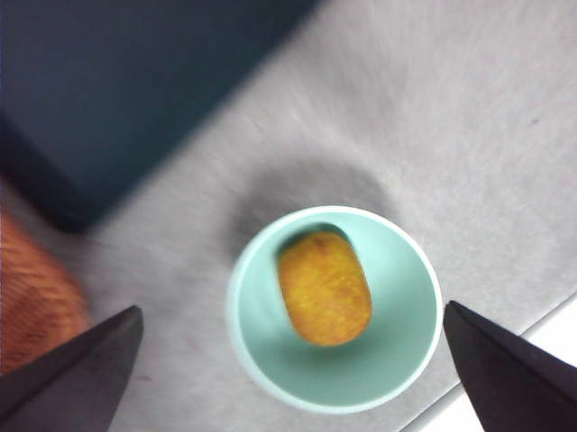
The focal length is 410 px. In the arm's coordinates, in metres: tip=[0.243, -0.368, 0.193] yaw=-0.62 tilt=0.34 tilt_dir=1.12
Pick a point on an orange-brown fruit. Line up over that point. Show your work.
Orange-brown fruit: at (321, 276)
Going straight down, the gripper lands at: (310, 260)
Error right in the image ~ 0.007 m
Error up in the image ~ -0.010 m
Image right, in the arm's axes = (cos(yaw), sin(yaw)) = (cos(-0.62), sin(-0.62)) = (0.814, -0.581)
Image up, in the arm's axes = (-sin(yaw), cos(yaw)) = (0.581, 0.814)
Move = error right * image right + error up * image up = 0.007 * (0.814, -0.581) + (-0.010) * (0.581, 0.814) = (0.000, -0.012) m
New position = tip + move = (0.243, -0.368) + (0.000, -0.012) = (0.243, -0.380) m
Length of the move = sqrt(0.000**2 + (-0.012)**2) = 0.012 m
Lined up before the move (within 0.02 m)? 0.012 < 0.02, so yes
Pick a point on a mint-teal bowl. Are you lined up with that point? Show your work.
Mint-teal bowl: at (352, 377)
Going straight down, the gripper lands at: (310, 260)
Error right in the image ~ 0.026 m
Error up in the image ~ -0.076 m
Image right, in the arm's axes = (cos(yaw), sin(yaw)) = (cos(-0.62), sin(-0.62)) = (0.814, -0.581)
Image up, in the arm's axes = (-sin(yaw), cos(yaw)) = (0.581, 0.814)
Move = error right * image right + error up * image up = 0.026 * (0.814, -0.581) + (-0.076) * (0.581, 0.814) = (-0.023, -0.077) m
New position = tip + move = (0.243, -0.368) + (-0.023, -0.077) = (0.220, -0.445) m
Length of the move = sqrt((-0.023)**2 + (-0.077)**2) = 0.080 m
Lined up (within 0.02 m)? 0.080 >= 0.02, so no
